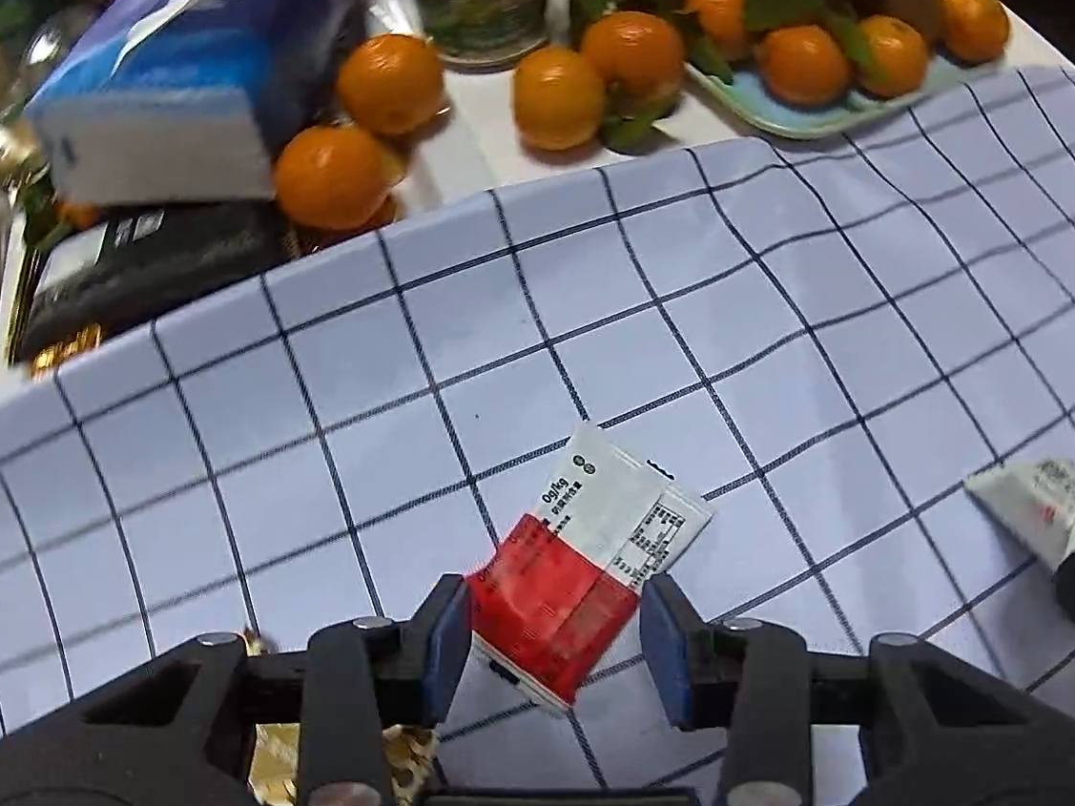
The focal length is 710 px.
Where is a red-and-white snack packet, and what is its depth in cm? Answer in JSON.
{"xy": [594, 568], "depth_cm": 19.6}
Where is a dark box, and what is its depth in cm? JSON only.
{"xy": [151, 262], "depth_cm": 23.9}
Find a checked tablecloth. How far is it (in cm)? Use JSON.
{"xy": [837, 300], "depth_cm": 23.8}
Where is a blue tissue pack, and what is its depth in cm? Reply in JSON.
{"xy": [189, 81], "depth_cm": 19.9}
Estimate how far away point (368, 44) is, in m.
0.235
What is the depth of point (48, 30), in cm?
24.6
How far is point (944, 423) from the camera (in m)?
0.217
